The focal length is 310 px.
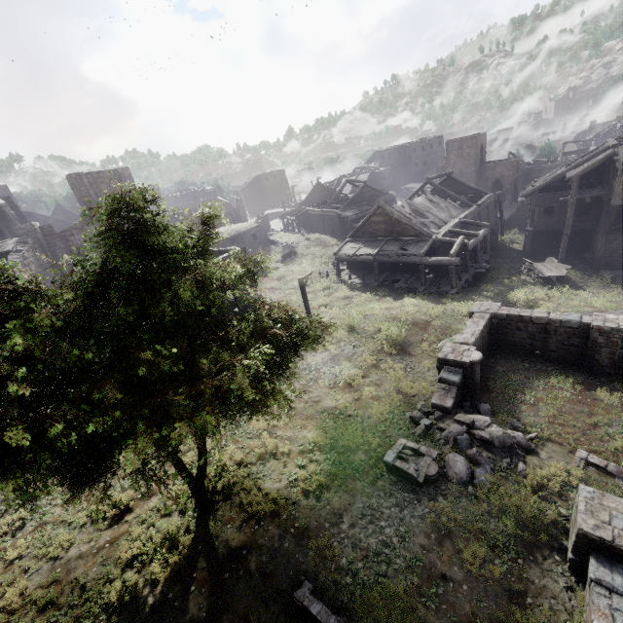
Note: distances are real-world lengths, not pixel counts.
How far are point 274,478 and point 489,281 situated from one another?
23103 millimetres

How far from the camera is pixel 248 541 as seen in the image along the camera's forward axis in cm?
917

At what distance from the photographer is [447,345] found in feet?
47.6

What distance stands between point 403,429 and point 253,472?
6040 mm

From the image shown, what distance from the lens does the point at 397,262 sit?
85.3 feet

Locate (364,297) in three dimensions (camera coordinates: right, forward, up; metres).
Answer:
(4.35, 25.55, 1.16)

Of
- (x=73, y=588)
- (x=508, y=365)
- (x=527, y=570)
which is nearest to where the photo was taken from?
(x=527, y=570)

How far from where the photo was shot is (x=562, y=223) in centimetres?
2714

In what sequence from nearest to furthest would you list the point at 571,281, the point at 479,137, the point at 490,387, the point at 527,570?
the point at 527,570, the point at 490,387, the point at 571,281, the point at 479,137

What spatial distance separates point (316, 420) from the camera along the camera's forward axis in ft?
45.1

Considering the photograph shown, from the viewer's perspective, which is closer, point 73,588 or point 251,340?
point 251,340

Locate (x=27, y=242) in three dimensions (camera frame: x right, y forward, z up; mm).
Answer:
(-24624, 27031, 5955)

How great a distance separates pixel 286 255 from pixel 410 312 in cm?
1999

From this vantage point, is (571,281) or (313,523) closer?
(313,523)

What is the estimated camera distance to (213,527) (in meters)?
9.71

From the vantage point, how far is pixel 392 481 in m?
10.4

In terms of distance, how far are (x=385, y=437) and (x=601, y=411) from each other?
27.7ft

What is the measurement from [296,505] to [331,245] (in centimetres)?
3397

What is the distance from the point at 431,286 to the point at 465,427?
15.5m

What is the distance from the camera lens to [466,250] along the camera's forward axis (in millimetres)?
24281

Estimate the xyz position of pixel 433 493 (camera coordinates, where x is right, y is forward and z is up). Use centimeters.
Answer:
(391, 998, -581)

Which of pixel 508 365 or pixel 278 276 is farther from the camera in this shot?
pixel 278 276

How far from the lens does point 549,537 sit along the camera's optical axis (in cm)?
852
